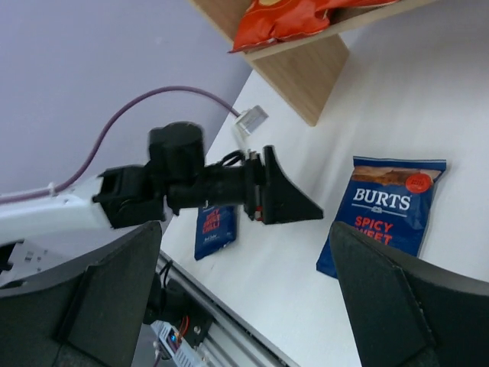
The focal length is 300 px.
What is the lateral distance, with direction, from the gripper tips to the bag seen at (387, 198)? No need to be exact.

Right: 20 centimeters

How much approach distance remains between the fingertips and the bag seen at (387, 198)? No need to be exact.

Roughly 17 centimeters

